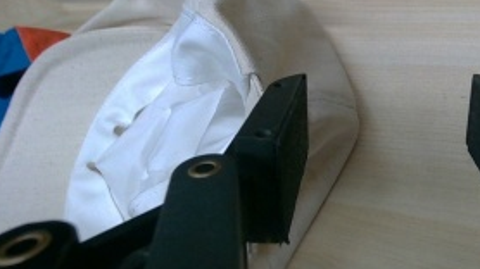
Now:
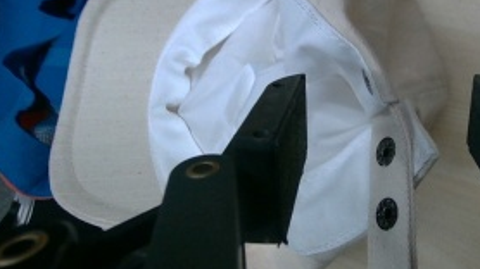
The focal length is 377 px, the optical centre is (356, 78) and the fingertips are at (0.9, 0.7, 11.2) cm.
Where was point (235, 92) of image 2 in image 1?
[152, 136]
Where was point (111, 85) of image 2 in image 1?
[37, 152]
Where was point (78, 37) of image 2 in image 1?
[12, 105]
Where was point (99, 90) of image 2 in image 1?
[23, 158]
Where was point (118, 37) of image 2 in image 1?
[53, 103]
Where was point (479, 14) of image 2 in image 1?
[389, 48]
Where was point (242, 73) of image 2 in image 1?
[161, 117]
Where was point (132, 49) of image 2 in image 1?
[65, 114]
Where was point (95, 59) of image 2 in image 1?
[26, 127]
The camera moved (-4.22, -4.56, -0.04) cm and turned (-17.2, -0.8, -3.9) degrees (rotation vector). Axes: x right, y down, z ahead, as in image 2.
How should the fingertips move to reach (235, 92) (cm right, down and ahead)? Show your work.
In image 1: (152, 136)
Lens distortion: small
Without the rotation = (152, 136) rotated by (17.2, 0.8, 3.9) degrees = (158, 8)
Shift in y = 8 − 92 = -84 px
Pixels from centre = 8 − 78 = -70 px
Depth = (focal length × move down − pixels from centre × move ahead) ÷ shift = (377 × (-4.56) − (-70) × (-0.04)) ÷ (-84) = (-1719.12 − 2.8) ÷ (-84) = -1721.92 ÷ (-84) = 20.5 cm
Right of the camera = (x − centre x) × depth ÷ focal length = (235 − 356) × 20.5 ÷ 377 = -6.6 cm
Down from the camera = (y − centre y) × depth ÷ focal length = (92 − 78) × 20.5 ÷ 377 = 0.8 cm
Offset = (right, down, depth) − fingertips = (-6.6, 0.8, 20.5) − (0.9, 0.7, 11.2) = (-7.5, 0.1, 9.3) cm
Would closing now pinch that exact spot? no
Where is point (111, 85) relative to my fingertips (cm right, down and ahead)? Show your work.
In image 1: (37, 152)
Lens distortion: small
Without the rotation = (37, 152) rotated by (17.2, 0.8, 3.9) degrees = (47, 16)
Shift in y = 16 − 85 = -69 px
Pixels from centre = 16 − 78 = -62 px
Depth = (focal length × move down − pixels from centre × move ahead) ÷ shift = (377 × (-4.56) − (-62) × (-0.04)) ÷ (-69) = (-1719.12 − 2.48) ÷ (-69) = -1721.6 ÷ (-69) = 25.0 cm
Right of the camera ≈ -16.5 cm
Down from the camera ≈ 0.4 cm
Offset = (right, down, depth) − fingertips = (-16.5, 0.4, 25.0) − (0.9, 0.7, 11.2) = (-17.4, -0.3, 13.8) cm
Would closing now pinch that exact spot? no
